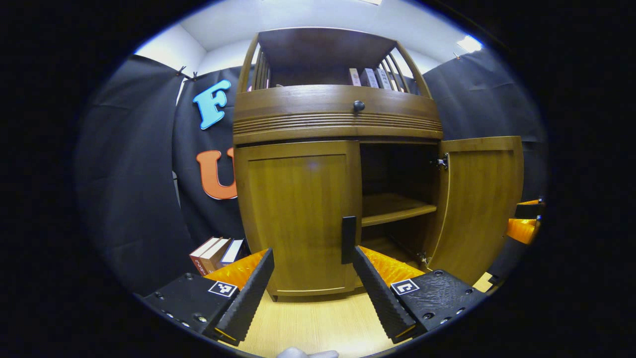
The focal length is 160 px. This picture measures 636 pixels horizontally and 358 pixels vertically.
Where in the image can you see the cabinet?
(338,114)

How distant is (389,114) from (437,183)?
26.6 cm

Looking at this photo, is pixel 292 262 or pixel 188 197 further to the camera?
pixel 188 197

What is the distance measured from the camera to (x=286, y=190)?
12.81 inches

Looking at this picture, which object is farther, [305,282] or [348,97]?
[305,282]

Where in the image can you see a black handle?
(348, 239)

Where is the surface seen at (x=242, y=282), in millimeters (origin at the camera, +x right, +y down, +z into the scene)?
(-50, 79, 79)

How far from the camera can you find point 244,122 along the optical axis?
0.966 ft

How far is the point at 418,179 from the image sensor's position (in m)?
0.469

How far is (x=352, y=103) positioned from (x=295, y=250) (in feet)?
1.354

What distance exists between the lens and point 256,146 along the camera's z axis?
12.02 inches

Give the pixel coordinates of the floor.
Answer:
(308, 323)

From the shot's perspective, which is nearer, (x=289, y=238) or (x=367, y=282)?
(x=367, y=282)

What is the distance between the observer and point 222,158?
2.342ft

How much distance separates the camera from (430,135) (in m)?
0.327

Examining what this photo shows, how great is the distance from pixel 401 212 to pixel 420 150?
25.0 cm

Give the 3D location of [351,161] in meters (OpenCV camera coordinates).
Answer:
(0.075, -0.047, 0.328)

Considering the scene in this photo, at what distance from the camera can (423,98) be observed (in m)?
0.316

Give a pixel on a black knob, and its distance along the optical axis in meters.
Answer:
(358, 105), 0.298 meters

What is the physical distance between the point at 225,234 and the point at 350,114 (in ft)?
2.919

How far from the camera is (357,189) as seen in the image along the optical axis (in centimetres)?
33.8
